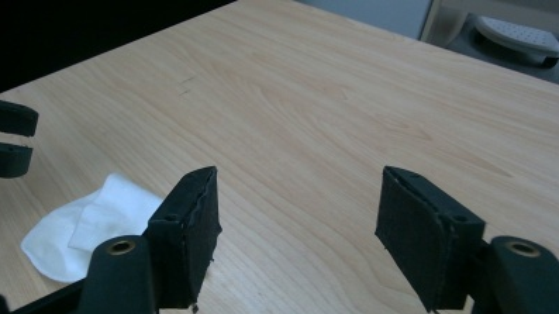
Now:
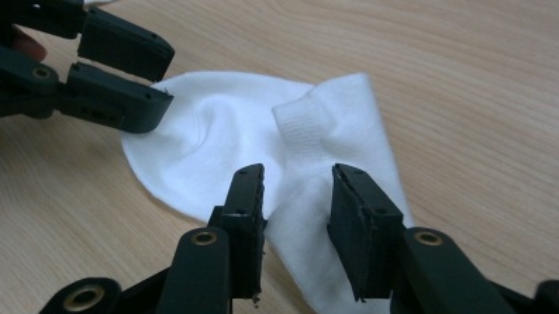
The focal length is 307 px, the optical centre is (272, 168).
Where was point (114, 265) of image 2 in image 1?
out of view
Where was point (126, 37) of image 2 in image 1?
moved
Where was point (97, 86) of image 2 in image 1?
moved
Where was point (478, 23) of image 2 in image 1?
out of view
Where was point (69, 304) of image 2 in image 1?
on the gripper
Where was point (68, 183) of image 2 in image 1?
out of view
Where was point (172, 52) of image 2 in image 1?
moved
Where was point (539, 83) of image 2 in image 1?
out of view
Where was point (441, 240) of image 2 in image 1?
on the gripper
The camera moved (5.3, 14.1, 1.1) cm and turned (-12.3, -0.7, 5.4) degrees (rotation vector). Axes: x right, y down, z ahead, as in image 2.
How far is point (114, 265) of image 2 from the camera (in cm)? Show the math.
Same point in image 1: out of view, so can't triangulate
Estimated depth ≈ 12.4 cm
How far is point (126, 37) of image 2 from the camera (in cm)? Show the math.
Same point in image 1: it moved, so can't triangulate
Estimated depth ≈ 14.4 cm
